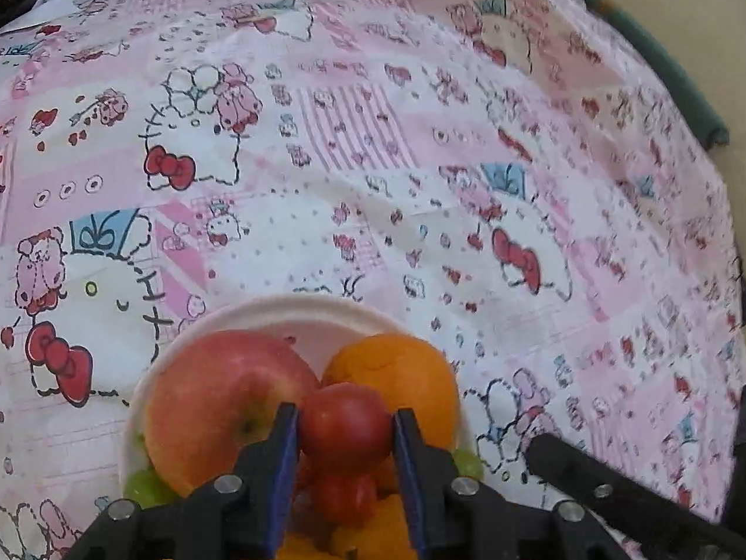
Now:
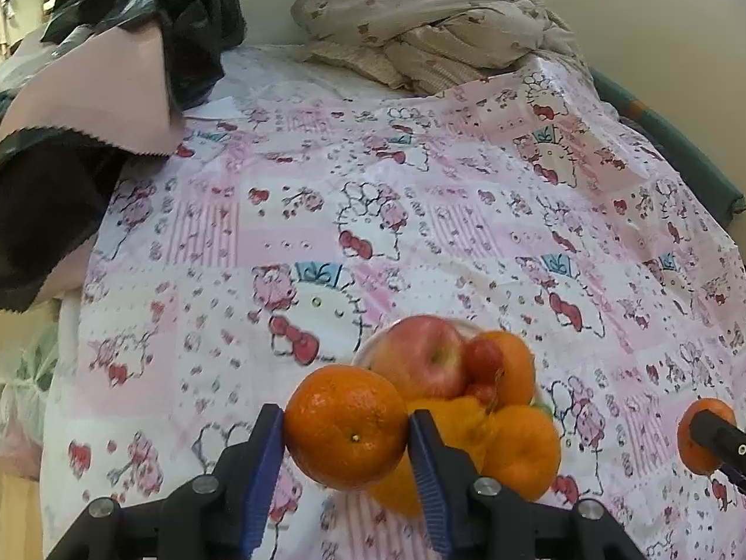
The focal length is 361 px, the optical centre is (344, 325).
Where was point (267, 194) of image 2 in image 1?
[54, 114]
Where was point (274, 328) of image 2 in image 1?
[31, 352]
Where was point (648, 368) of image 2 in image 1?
[623, 342]
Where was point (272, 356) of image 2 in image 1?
[37, 398]
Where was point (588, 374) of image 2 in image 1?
[545, 364]
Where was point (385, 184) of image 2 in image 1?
[233, 64]
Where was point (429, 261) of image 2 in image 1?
[288, 181]
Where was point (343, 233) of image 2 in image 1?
[151, 151]
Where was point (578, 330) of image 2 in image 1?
[534, 291]
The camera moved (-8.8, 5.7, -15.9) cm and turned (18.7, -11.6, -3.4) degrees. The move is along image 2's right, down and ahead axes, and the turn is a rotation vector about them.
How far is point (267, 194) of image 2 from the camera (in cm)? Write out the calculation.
Match in image 1: (54, 114)
Lens distortion: too large to triangulate
Depth ~ 44.2 cm
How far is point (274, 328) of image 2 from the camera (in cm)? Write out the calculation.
Match in image 1: (31, 352)
Lens distortion: too large to triangulate
Depth ~ 33.8 cm
